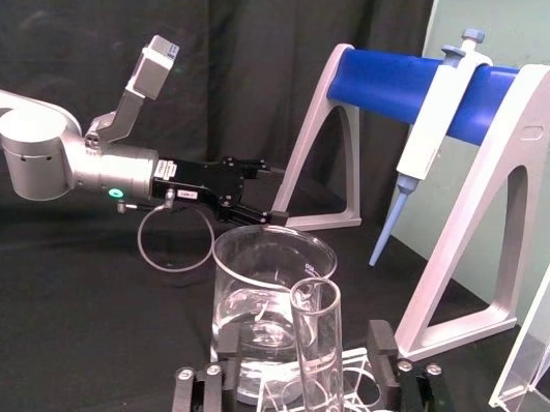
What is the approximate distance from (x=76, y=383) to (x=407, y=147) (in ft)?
1.158

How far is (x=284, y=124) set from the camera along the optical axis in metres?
0.950

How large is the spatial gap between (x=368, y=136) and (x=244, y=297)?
2.576ft

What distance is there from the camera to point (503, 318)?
1.469ft

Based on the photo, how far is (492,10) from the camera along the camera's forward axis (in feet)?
2.587

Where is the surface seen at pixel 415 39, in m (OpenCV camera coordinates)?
(0.315, -0.372, 0.906)

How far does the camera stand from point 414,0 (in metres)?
0.873

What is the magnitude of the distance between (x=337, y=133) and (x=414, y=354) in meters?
0.696

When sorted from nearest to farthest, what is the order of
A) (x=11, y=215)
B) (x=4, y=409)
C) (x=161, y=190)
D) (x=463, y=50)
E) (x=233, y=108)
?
(x=4, y=409)
(x=463, y=50)
(x=161, y=190)
(x=11, y=215)
(x=233, y=108)

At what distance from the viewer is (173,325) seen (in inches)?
15.94

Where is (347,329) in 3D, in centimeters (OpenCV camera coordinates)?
(7.8, 13.3, 43.9)

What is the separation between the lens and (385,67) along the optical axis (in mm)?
472

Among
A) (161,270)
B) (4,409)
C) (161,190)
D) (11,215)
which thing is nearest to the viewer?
(4,409)

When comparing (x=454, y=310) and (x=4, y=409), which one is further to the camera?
(x=454, y=310)

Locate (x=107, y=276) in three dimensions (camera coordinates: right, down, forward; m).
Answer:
(-0.191, 0.081, 0.464)

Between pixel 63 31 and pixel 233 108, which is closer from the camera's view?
pixel 63 31

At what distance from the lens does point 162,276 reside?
476 millimetres

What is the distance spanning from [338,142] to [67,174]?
0.715 meters

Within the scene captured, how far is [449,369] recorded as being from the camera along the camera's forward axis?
15.27 inches

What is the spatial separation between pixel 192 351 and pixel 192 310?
60 millimetres

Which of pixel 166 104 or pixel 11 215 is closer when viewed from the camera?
pixel 11 215

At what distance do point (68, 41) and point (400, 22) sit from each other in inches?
26.74

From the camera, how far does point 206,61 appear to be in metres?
0.833
